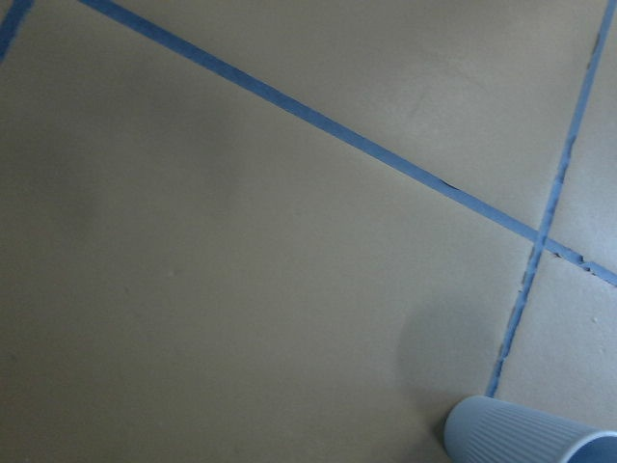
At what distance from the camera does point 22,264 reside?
256 millimetres

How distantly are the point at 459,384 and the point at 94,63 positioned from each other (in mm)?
335

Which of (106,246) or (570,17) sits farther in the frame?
(570,17)

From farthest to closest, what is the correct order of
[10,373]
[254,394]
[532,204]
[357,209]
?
[532,204] > [357,209] > [254,394] > [10,373]

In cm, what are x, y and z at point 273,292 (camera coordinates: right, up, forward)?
(-2.4, -3.9, 30.0)

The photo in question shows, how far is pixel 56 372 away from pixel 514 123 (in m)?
0.370

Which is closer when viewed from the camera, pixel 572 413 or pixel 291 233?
pixel 291 233

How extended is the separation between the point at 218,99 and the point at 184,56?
0.109 feet

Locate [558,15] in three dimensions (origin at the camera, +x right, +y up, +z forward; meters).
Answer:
(0.212, 0.185, 0.379)

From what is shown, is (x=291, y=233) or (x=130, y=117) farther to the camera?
(x=291, y=233)

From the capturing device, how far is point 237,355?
0.960 feet

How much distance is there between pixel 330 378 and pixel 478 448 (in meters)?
0.107

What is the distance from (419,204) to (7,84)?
0.901 feet

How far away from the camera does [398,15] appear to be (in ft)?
1.089

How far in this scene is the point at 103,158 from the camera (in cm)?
27.0

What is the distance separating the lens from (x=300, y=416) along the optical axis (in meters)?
0.305

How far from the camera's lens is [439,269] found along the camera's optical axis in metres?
0.339

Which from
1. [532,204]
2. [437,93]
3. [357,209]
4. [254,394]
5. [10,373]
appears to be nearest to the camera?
[10,373]

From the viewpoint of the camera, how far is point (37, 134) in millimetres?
259

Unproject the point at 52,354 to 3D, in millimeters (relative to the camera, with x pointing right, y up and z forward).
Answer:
(-149, -70, 260)

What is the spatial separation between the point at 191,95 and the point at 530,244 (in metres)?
0.285

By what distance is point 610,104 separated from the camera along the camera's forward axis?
0.395m

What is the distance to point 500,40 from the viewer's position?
14.15 inches
